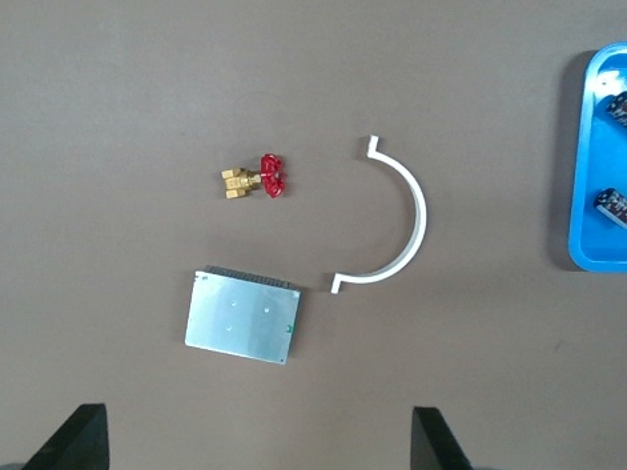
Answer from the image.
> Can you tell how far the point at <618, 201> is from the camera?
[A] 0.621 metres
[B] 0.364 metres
A
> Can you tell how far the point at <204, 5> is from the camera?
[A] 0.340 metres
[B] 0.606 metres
B
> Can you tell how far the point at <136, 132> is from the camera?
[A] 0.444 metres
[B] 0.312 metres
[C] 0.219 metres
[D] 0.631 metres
D
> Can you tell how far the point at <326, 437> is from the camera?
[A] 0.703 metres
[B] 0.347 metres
A
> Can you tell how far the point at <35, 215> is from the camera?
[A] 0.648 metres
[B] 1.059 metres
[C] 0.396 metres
A
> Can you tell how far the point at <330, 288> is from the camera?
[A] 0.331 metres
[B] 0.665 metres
B
